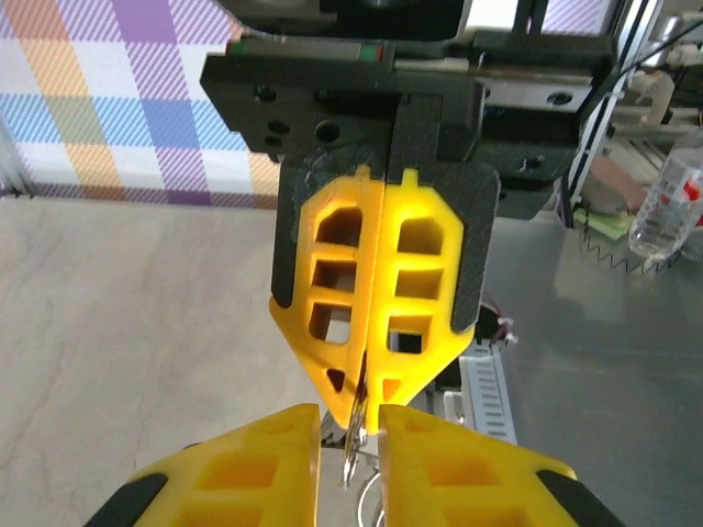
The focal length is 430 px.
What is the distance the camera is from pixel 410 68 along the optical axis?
10.8cm

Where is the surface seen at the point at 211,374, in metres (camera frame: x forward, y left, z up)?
(0.495, 0.154, -0.127)

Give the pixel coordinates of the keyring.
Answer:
(353,445)

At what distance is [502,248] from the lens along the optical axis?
2.226 ft

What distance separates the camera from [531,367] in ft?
1.662

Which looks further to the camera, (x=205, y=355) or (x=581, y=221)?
(x=581, y=221)

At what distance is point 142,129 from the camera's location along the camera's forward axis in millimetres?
767

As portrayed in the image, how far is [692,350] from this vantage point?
52.6 cm

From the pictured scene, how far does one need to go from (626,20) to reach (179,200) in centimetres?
78.5

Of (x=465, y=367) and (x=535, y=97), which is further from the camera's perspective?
(x=465, y=367)

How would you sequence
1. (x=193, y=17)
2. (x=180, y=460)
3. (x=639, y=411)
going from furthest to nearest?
(x=193, y=17) > (x=639, y=411) > (x=180, y=460)

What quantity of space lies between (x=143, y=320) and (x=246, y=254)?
0.178 meters

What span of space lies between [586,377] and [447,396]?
0.169 metres

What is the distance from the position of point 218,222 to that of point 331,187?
2.191 feet

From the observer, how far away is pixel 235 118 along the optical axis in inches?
4.72

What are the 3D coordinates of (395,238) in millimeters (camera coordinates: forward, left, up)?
(102, -12, 6)

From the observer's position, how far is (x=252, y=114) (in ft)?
0.386

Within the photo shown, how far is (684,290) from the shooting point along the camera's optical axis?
608mm
